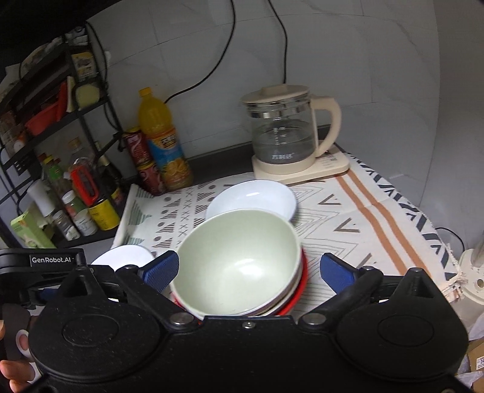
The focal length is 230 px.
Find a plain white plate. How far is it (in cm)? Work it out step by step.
Position in the image: (273, 197)
Edges: (213, 199), (296, 200)
Apparent span = √((296 - 213)² + (200 - 199)²) = 83 px
Actual span ≈ 16.7 cm
Depth = focal length · actual span / apparent span = 230 · 16.7 / 83 = 46.3 cm
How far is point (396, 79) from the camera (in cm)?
54.9
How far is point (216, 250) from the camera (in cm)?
29.9
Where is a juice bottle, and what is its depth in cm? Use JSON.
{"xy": [153, 113], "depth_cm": 46.2}
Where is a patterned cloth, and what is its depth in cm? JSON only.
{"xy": [353, 216], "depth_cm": 37.3}
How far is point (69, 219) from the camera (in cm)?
48.5
